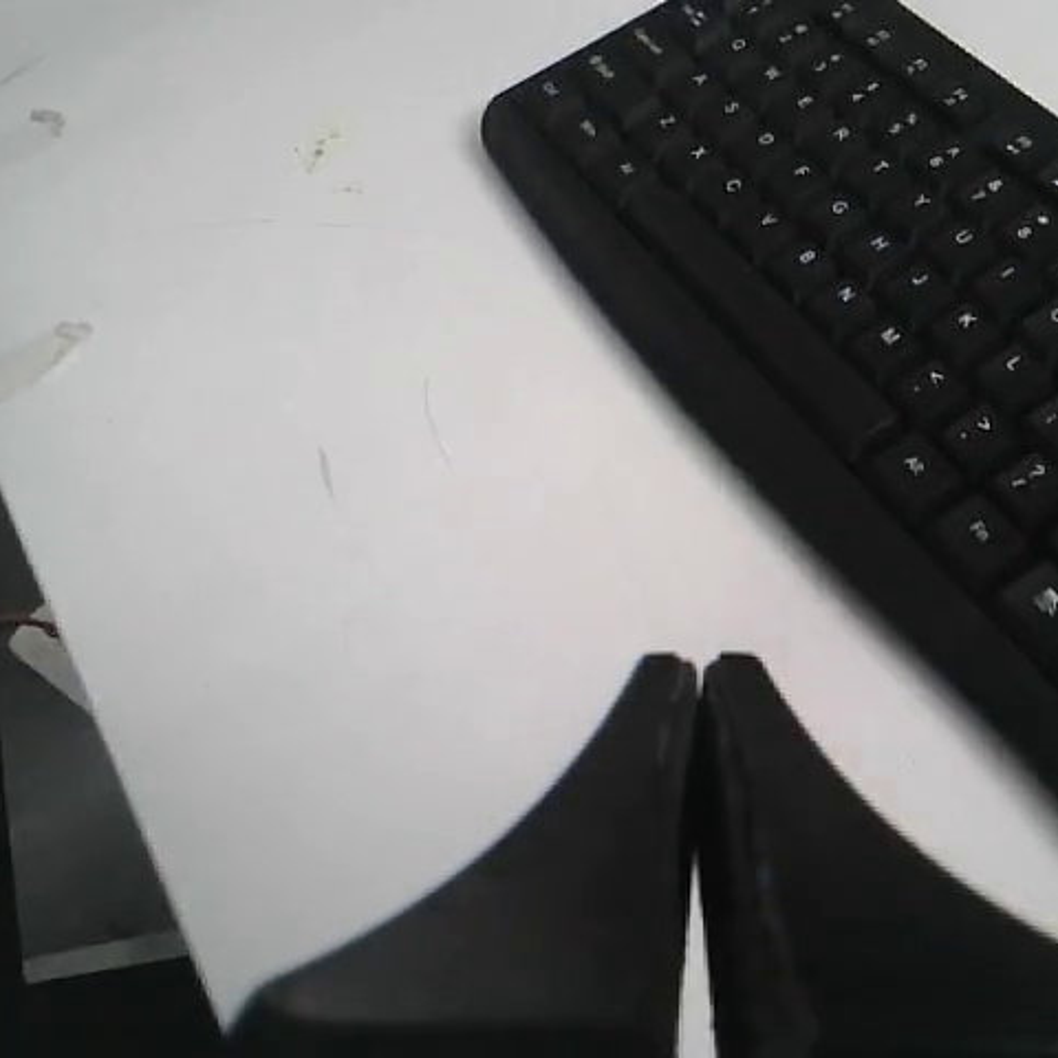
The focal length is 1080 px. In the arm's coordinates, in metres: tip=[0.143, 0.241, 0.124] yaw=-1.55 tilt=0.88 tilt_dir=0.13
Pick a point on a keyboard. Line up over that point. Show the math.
Keyboard: at (973, 375)
Going straight down, the gripper lands at: (750, 941)
Offset right in the image ≈ 0.063 m
Offset up in the image ≈ 0.139 m
Image right, in the arm's axes = (cos(yaw), sin(yaw)) = (cos(-1.55), sin(-1.55)) = (0.021, -1.000)
Image up, in the arm's axes = (-sin(yaw), cos(yaw)) = (1.000, 0.021)
Move = offset right × image right + offset up × image up = 0.063 × (0.021, -1.000) + 0.139 × (1.000, 0.021) = (0.140, -0.060) m
Target = tip + move = (0.143, 0.241) + (0.140, -0.060) = (0.283, 0.181) m
Distance to move = √(0.140² + (-0.060)²) = 0.152 m
Lined up before the move (within 0.02 m)? 0.152 ≥ 0.02, so no
